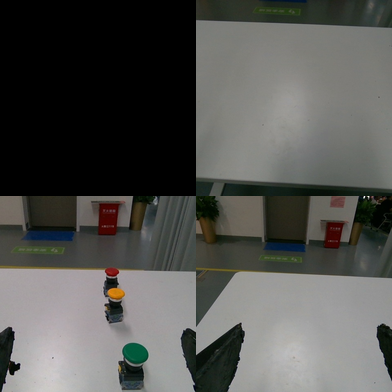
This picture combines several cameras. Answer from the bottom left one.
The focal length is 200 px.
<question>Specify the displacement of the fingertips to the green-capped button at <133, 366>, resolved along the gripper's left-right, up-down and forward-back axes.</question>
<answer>7.2 centimetres to the right, 17.0 centimetres down and 11.8 centimetres forward</answer>
